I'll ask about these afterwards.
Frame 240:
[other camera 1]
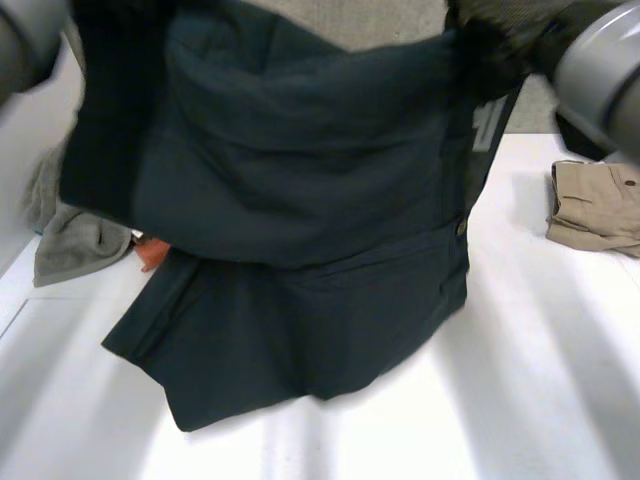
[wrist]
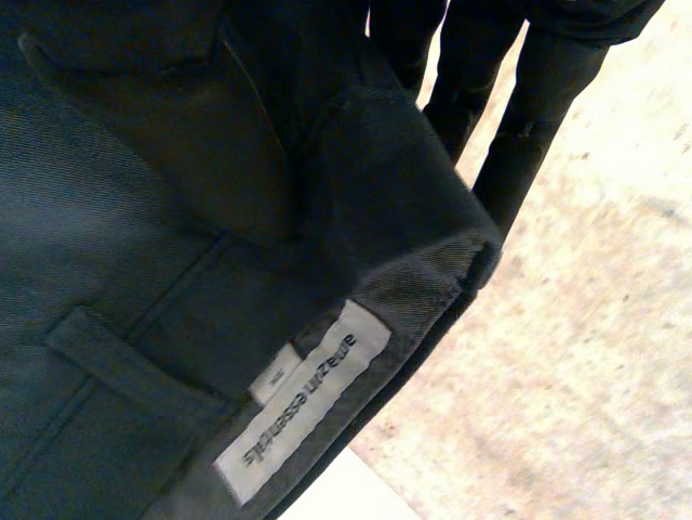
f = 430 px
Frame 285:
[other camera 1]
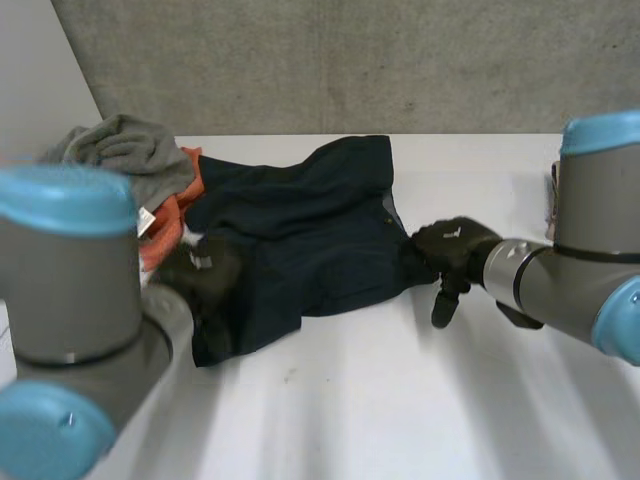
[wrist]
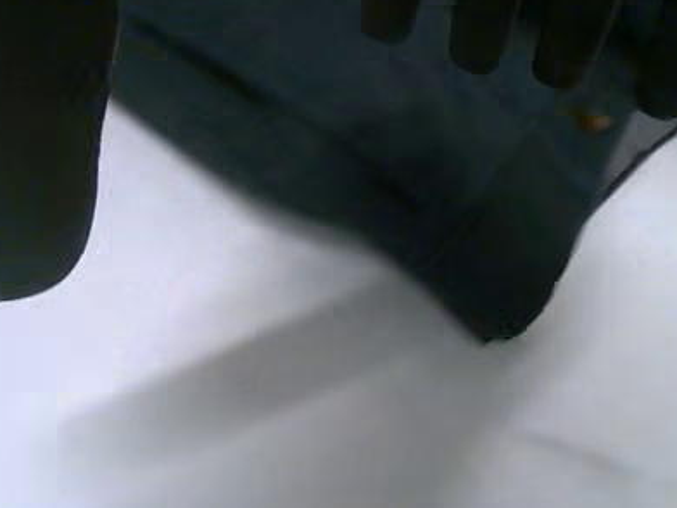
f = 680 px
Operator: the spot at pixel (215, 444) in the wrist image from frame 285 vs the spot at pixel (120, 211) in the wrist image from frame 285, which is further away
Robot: Comparing the spot at pixel (120, 211) in the wrist image from frame 285 and the spot at pixel (215, 444) in the wrist image from frame 285, the more distant object is the spot at pixel (120, 211) in the wrist image from frame 285.
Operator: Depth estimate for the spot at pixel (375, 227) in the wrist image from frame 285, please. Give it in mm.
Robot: Along the camera's viewing axis, the spot at pixel (375, 227) in the wrist image from frame 285 is 238 mm out.
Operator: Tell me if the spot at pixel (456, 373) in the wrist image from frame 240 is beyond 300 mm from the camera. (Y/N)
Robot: Y
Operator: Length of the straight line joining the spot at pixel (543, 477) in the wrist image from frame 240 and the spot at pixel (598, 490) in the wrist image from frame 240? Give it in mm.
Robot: Between the spot at pixel (543, 477) in the wrist image from frame 240 and the spot at pixel (598, 490) in the wrist image from frame 240, the distance is 67 mm.
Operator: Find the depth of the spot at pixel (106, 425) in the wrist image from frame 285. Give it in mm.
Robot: Measured from the camera, the spot at pixel (106, 425) in the wrist image from frame 285 is 189 mm away.
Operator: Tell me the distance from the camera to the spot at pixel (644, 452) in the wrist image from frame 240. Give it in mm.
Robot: The camera is separated from the spot at pixel (644, 452) in the wrist image from frame 240 by 548 mm.
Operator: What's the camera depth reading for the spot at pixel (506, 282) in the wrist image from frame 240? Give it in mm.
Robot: The depth of the spot at pixel (506, 282) in the wrist image from frame 240 is 616 mm.
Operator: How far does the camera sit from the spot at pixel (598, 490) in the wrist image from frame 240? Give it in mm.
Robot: The camera sees the spot at pixel (598, 490) in the wrist image from frame 240 at a depth of 568 mm.
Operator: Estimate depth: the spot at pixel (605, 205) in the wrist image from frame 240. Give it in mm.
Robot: The spot at pixel (605, 205) in the wrist image from frame 240 sits 564 mm from the camera.
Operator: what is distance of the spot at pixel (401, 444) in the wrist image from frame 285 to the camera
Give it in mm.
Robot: The spot at pixel (401, 444) in the wrist image from frame 285 is at a depth of 200 mm.
